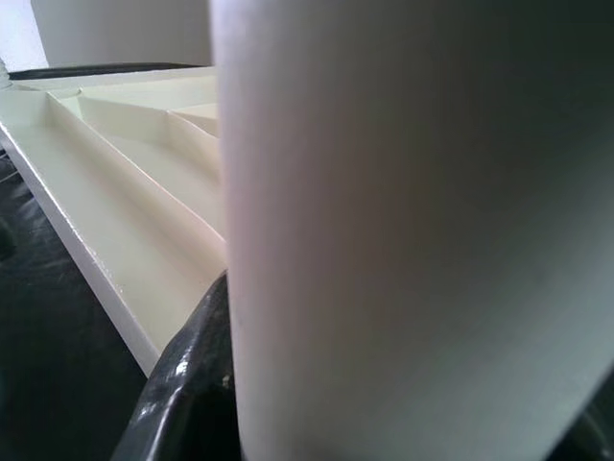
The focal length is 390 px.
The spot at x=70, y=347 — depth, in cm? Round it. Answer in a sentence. In this image, the depth of the spot at x=70, y=347 is roughly 17 centimetres.
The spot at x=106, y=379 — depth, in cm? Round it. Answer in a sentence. In this image, the depth of the spot at x=106, y=379 is roughly 16 centimetres.
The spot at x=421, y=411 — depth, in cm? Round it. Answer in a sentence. In this image, the depth of the spot at x=421, y=411 is roughly 6 centimetres.
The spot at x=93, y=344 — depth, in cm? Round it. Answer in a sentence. In this image, the depth of the spot at x=93, y=344 is roughly 17 centimetres.
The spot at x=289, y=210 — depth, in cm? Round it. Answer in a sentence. In this image, the depth of the spot at x=289, y=210 is roughly 5 centimetres.
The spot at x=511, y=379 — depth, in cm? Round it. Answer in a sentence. In this image, the depth of the spot at x=511, y=379 is roughly 6 centimetres.
